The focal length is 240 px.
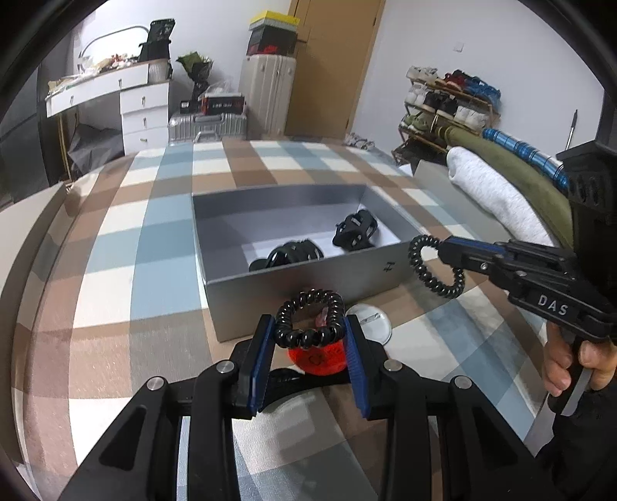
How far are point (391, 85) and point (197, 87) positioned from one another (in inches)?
64.37

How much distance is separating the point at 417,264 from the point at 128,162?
1.659 feet

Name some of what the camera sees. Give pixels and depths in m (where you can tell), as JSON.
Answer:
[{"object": "grey open box", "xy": [308, 285], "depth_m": 0.153}, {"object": "red round badge", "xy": [317, 356], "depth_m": 0.148}, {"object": "black spiral hair tie", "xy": [308, 317]}, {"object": "white round badge", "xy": [372, 323], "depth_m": 0.193}]

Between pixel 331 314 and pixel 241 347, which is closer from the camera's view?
pixel 241 347

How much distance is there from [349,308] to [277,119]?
164.8 centimetres

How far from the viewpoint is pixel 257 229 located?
22.4 cm

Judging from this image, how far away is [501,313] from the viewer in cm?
23.6

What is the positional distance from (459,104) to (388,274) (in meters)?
1.554

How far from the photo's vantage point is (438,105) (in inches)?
42.06

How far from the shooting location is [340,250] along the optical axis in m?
0.249

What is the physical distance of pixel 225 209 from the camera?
19.2 cm

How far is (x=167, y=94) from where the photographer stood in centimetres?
100.3

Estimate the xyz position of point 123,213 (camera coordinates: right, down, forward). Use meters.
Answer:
(-0.238, -0.065, 0.233)

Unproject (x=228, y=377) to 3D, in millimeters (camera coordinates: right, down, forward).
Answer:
(-27, 39, 72)

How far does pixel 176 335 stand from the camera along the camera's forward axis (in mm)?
150

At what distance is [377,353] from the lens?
0.086 m

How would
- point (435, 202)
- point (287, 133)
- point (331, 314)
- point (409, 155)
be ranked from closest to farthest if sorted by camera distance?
point (331, 314) < point (435, 202) < point (409, 155) < point (287, 133)

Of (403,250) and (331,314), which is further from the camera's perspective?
(403,250)
